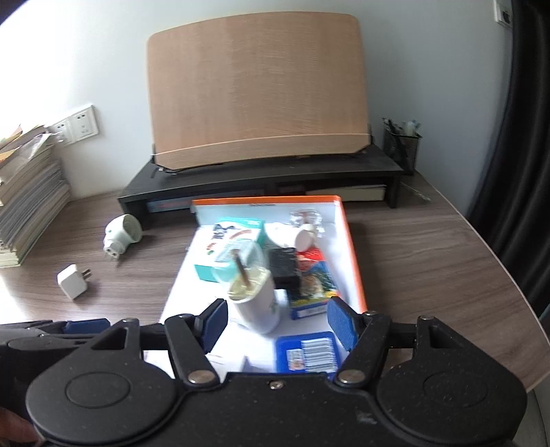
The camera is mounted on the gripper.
which is deeper the blue box seen at x=307, y=351 or the pen holder seen at x=400, y=146
(1) the pen holder (2) the blue box
Answer: 1
What's the as-the-crow-flies distance from the black monitor riser seen at x=261, y=179 to the pen holder seen at x=400, y=146?
(1) 0.156 m (2) 0.339 m
Answer: 2
Give me the depth of the black monitor riser seen at x=261, y=179.
(1) 0.625 m (2) 0.388 m
Answer: 2
Please compare the spot at x=270, y=138 and the spot at x=427, y=113 and say which is nearer to the camera.
(1) the spot at x=270, y=138 (2) the spot at x=427, y=113
Answer: 1
How far away does the spot at x=406, y=101 sit from the point where this was shot?
(1) 5.032 m (2) 0.500 m (3) 1.080 m (4) 2.331 m
Answer: 2
